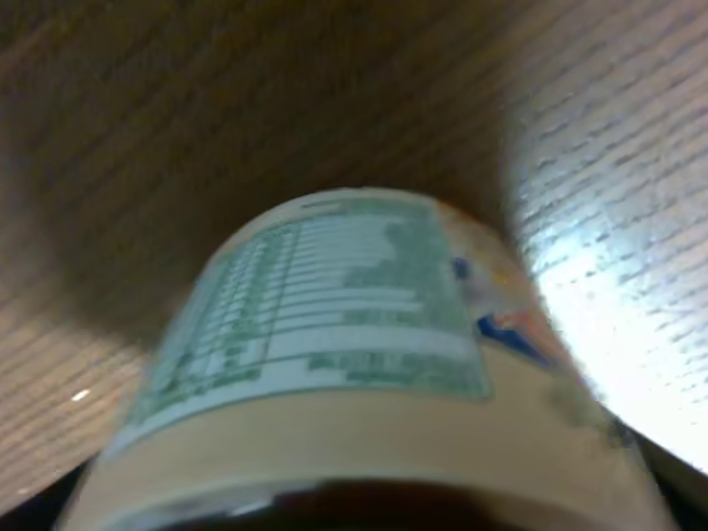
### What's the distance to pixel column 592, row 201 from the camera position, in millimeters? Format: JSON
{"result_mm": 86}

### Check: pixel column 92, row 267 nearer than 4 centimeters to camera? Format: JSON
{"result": false}

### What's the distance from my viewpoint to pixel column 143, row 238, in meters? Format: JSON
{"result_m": 0.091}

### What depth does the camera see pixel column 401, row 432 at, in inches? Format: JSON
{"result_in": 1.9}

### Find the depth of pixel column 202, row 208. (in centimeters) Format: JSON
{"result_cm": 8.8}

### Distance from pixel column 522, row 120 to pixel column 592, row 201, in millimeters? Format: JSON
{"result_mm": 21}

